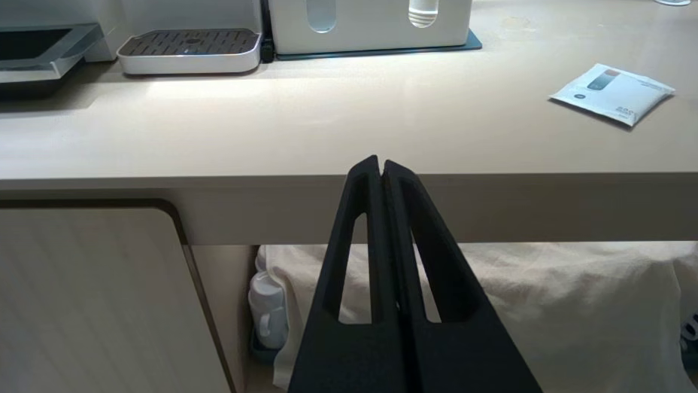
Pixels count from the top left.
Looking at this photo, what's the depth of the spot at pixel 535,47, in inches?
28.0
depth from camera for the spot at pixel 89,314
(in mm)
612
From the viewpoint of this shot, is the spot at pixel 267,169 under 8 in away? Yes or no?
No
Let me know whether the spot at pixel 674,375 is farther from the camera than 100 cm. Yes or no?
No
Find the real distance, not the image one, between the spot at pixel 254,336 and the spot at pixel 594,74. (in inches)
26.2
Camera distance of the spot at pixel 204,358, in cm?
67.7
